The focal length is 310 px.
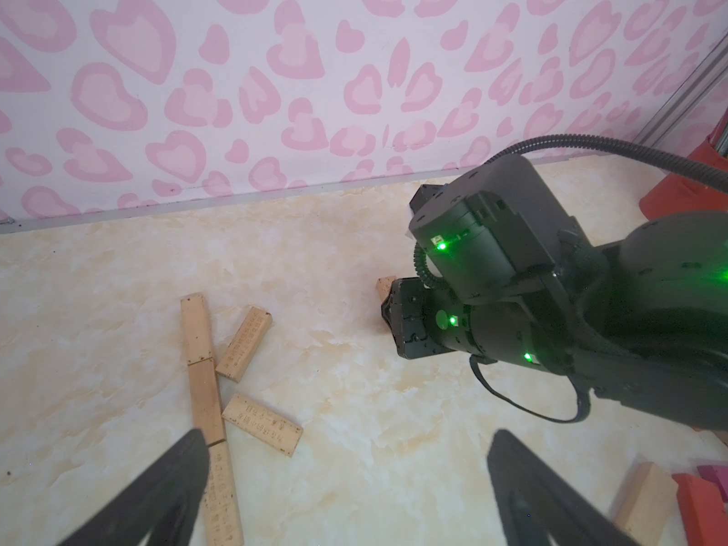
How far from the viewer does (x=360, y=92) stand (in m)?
0.421

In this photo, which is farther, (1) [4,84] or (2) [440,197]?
(1) [4,84]

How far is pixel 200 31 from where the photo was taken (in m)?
0.318

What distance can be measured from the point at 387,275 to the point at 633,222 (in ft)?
1.440

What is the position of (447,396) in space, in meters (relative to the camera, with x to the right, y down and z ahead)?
(0.089, 0.124, 0.335)

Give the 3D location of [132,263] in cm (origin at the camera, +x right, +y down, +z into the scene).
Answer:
(-29.4, -1.2, 37.1)

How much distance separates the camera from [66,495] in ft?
0.806

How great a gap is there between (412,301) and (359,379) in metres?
0.122

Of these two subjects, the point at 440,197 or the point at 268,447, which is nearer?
the point at 440,197

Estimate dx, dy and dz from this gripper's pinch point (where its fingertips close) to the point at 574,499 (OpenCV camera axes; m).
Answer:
(0.050, -0.004, -0.027)

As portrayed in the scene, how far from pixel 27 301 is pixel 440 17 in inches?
22.95

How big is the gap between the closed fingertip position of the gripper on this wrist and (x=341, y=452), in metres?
0.228

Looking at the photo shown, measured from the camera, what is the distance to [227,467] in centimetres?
26.8

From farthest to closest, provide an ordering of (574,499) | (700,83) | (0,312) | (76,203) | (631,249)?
1. (700,83)
2. (76,203)
3. (0,312)
4. (631,249)
5. (574,499)

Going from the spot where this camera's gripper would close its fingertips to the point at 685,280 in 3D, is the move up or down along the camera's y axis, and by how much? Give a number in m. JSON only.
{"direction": "up", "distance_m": 0.047}

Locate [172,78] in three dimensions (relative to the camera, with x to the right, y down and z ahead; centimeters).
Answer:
(-22.2, -21.1, 34.0)

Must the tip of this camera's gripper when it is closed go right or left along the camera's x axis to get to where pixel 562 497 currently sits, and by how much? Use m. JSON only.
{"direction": "right", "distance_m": 0.048}

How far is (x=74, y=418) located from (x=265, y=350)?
181 millimetres

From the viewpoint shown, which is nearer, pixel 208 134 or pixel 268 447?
pixel 268 447

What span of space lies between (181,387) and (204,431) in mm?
55

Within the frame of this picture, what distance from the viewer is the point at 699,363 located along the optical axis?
112 millimetres

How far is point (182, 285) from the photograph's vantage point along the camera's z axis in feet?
1.196

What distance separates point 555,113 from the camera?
55.4 cm

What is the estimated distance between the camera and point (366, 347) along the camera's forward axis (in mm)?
353

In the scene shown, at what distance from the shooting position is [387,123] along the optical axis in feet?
1.547

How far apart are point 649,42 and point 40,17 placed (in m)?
0.796

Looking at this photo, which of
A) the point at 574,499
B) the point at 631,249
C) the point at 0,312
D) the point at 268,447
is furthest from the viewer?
the point at 0,312
